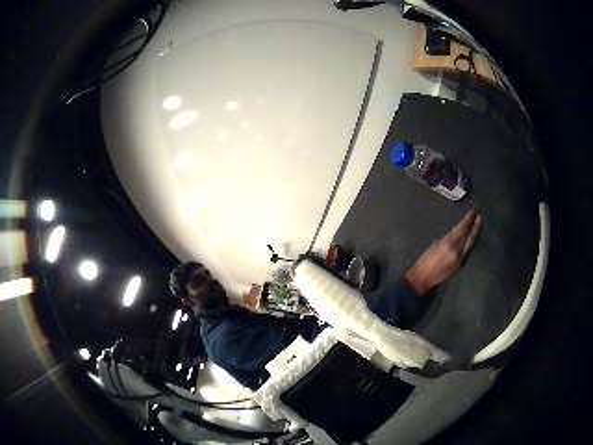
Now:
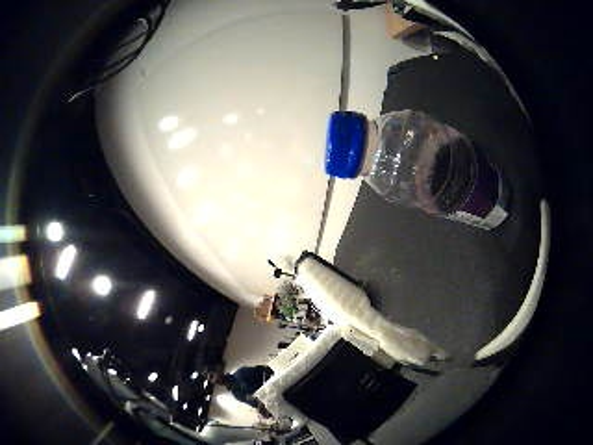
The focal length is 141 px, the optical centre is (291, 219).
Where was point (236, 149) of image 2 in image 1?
[260, 134]
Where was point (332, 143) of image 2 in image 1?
[403, 153]
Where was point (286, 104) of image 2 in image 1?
[316, 105]
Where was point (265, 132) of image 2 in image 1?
[293, 124]
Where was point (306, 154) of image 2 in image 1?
[324, 149]
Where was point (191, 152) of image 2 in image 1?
[210, 132]
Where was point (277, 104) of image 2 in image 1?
[308, 103]
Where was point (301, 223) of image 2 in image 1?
[306, 209]
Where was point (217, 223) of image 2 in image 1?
[221, 205]
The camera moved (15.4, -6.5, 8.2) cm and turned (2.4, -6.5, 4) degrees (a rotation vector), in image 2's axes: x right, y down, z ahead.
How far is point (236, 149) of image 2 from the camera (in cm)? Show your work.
Same point in image 1: (260, 134)
Lens distortion: too large to triangulate
Estimated depth ~ 61.6 cm
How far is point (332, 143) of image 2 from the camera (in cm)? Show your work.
Same point in image 1: (403, 153)
Lens distortion: too large to triangulate
Estimated depth ~ 6.0 cm
